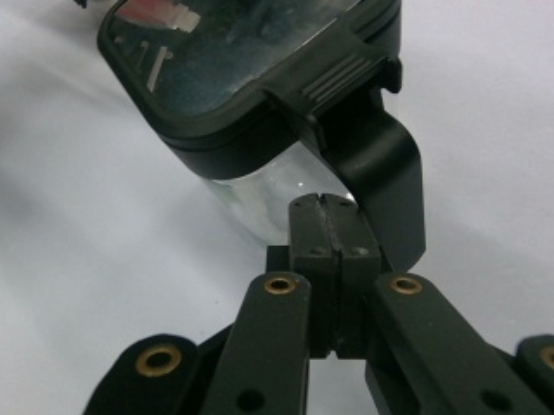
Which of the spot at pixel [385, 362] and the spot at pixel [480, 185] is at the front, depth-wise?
The spot at pixel [385, 362]
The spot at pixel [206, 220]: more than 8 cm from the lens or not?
Yes
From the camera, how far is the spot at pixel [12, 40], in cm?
About 32.5 cm
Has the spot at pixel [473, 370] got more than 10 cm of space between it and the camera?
No
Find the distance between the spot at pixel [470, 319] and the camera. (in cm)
About 12.8 cm
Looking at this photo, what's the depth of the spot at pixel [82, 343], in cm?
About 17.0 cm
